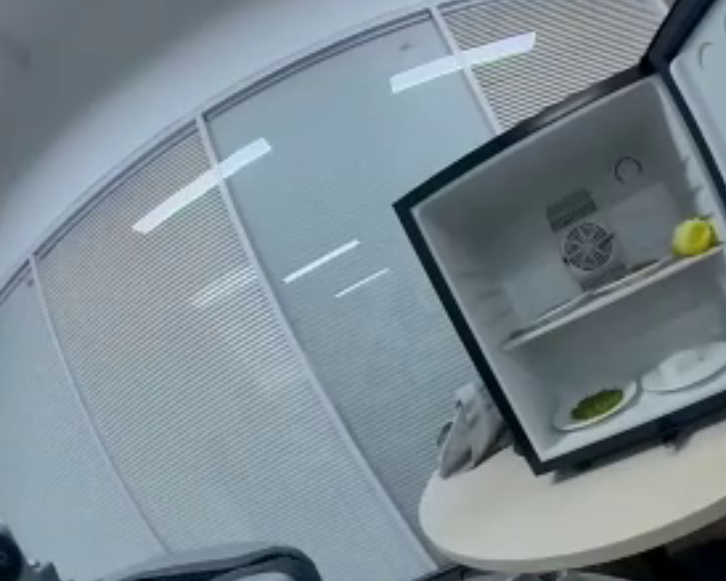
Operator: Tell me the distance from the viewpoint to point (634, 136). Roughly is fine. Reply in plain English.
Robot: Point (634, 136) is at a depth of 54 centimeters.
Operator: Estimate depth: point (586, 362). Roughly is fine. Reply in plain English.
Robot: The z-distance from the camera to point (586, 362) is 64 centimeters.
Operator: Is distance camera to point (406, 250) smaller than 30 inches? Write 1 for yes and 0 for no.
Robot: 0
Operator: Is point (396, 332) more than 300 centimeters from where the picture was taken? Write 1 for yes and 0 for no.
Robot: 0
